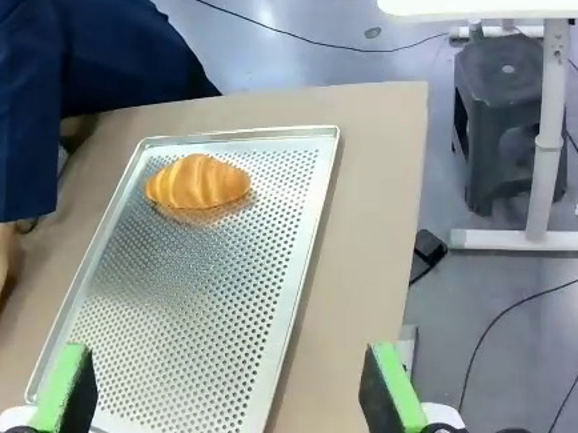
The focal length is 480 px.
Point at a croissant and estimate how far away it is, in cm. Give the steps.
Location: (193, 181)
Endpoints: (195, 153), (200, 213)
Apparent size = √((200 − 195)² + (213 − 153)²) = 60 px
Actual size ≈ 7.2 cm
Depth = focal length × actual size / apparent size = 480 × 7.2 / 60 = 57.6 cm
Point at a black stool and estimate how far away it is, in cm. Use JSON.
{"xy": [504, 120], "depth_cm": 106.3}
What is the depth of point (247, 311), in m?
0.481
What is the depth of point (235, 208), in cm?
56.7
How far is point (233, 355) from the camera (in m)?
0.458
